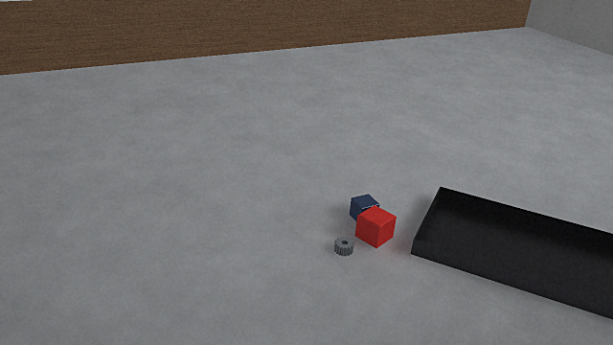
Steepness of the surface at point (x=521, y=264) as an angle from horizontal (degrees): 0
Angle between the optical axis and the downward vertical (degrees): 60
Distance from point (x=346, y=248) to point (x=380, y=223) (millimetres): 54
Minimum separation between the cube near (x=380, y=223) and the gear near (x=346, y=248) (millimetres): 21
